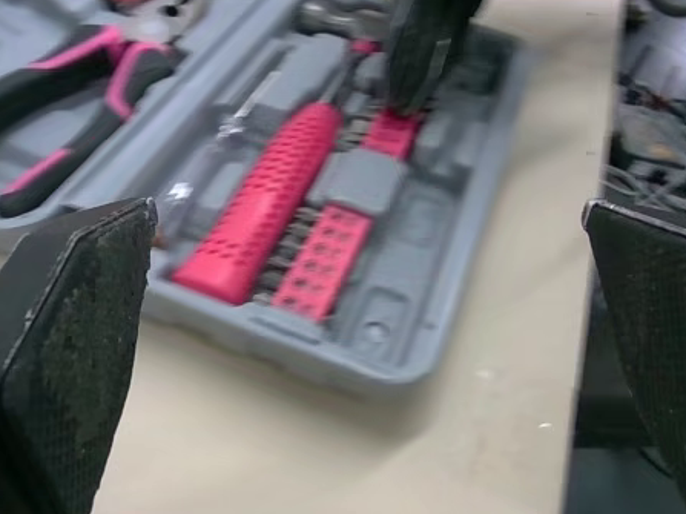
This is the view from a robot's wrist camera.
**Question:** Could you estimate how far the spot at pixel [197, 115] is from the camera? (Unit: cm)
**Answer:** 23.5

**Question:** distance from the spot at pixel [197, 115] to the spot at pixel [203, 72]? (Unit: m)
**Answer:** 0.025

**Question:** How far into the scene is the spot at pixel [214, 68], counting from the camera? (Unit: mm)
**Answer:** 250

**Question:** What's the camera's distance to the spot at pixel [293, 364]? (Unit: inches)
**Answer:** 7.1

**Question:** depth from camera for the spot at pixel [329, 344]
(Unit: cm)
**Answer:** 17.6

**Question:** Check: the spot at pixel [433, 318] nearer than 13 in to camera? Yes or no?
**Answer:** yes

